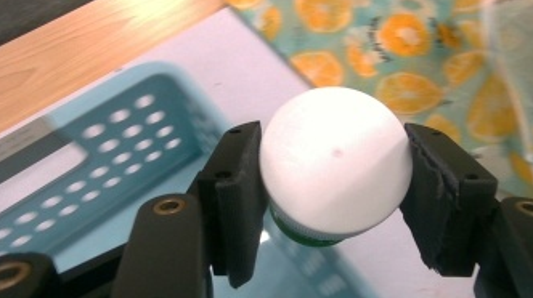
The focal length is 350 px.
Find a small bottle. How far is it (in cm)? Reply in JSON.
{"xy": [336, 164], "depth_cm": 8.2}
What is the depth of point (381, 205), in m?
0.083
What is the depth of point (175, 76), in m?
0.179
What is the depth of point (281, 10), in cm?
29.0
